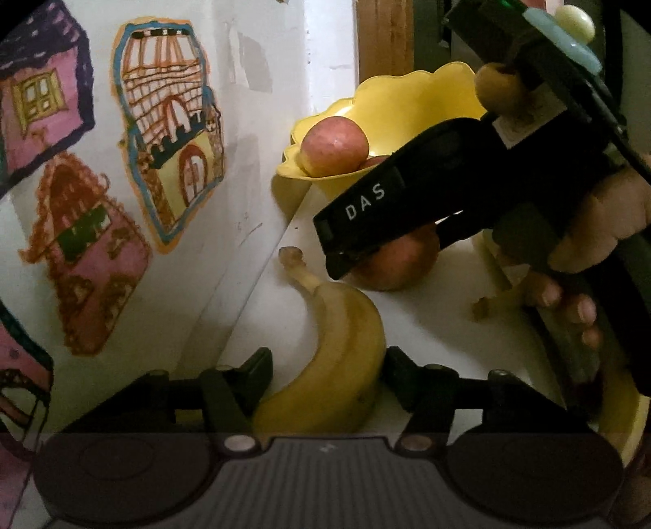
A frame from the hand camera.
Operator: i need the depth for pixel (234, 303)
Robot: 7.3 inches, roughly.
Operator: Camera-to-pixel (381, 41) range?
Robot: That's 11.6 inches.
Operator: How far from the camera would you say pixel (92, 145) is?
Robot: The camera is 2.6 inches from pixel (92, 145).
Operator: Between pixel (266, 339) and pixel (282, 271), which is at greater depth?
Robot: Pixel (282, 271), it's more distant.
Operator: Camera-to-pixel (226, 88) range?
Robot: 5.8 inches from the camera.
Operator: How far into the scene is pixel (85, 185), counting from the camera?
Robot: Maybe 2.6 inches.
Operator: How far does pixel (234, 303) sit from pixel (266, 339)?
Robot: Roughly 1.3 inches.
